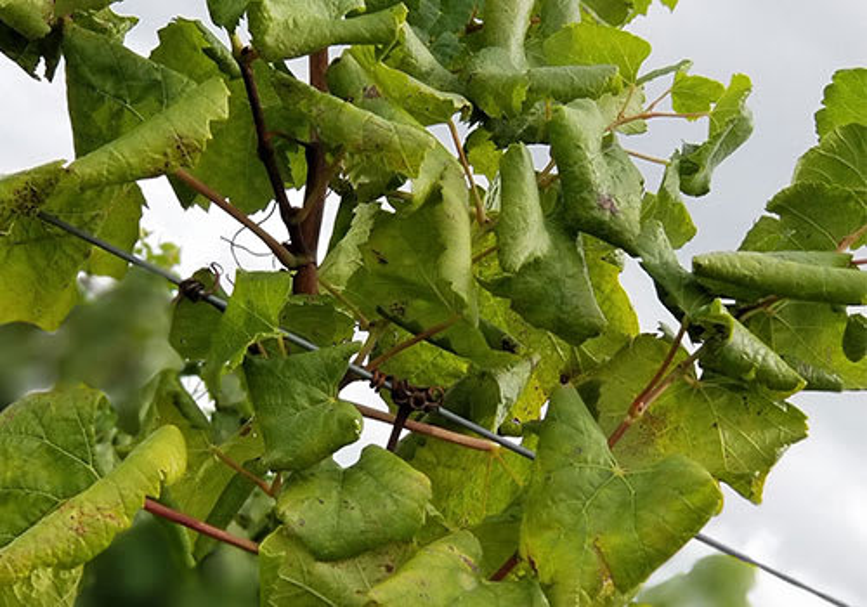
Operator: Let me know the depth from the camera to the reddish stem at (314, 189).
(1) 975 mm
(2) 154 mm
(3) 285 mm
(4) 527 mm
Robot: 1
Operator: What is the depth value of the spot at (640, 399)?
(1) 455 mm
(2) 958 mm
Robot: 2
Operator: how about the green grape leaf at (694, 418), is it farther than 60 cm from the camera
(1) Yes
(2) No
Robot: 1
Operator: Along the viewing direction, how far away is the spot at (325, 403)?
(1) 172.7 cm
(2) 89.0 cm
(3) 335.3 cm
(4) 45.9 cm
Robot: 2
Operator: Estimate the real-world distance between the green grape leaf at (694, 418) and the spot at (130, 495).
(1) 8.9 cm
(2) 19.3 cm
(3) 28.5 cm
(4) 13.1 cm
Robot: 3
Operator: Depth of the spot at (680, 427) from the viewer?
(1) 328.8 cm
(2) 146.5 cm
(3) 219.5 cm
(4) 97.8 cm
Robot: 4
